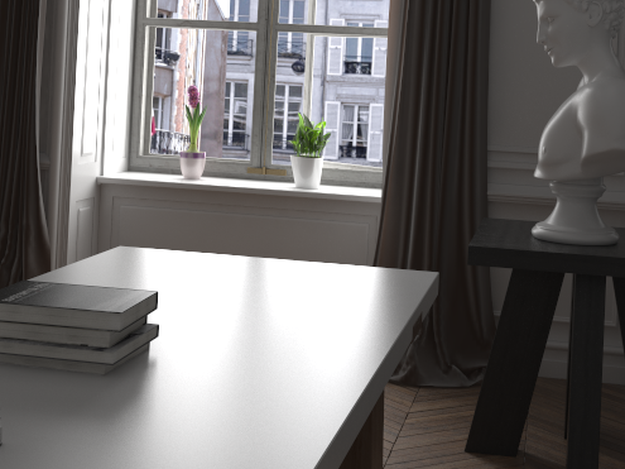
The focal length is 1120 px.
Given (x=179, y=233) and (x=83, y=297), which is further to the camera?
(x=179, y=233)

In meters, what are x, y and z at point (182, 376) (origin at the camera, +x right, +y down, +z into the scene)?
(-0.21, 0.23, 1.91)

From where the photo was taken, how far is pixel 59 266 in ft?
17.6

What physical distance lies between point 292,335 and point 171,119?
6643 millimetres

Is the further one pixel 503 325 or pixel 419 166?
pixel 419 166

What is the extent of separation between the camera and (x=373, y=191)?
5.51 m

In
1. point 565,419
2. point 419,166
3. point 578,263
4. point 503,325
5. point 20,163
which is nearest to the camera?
point 578,263

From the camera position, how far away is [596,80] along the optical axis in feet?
11.6

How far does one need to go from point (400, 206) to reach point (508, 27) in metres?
0.91

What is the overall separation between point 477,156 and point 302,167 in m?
1.03

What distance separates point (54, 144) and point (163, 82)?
3.50 meters

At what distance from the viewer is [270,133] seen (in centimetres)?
575

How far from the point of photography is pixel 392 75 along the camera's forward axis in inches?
189

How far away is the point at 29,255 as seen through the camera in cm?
522

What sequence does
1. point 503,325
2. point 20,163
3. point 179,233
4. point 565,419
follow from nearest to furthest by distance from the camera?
1. point 503,325
2. point 565,419
3. point 20,163
4. point 179,233

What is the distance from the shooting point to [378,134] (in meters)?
8.55

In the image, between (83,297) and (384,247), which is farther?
(384,247)

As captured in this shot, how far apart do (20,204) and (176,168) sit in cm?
94

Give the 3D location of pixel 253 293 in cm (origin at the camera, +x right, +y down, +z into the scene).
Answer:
(-14, 13, 261)

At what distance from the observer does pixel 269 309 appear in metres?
2.45

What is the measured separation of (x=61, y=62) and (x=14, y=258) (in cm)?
93

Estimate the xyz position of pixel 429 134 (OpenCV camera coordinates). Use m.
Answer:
(0.51, -0.43, 4.81)

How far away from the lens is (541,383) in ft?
15.8
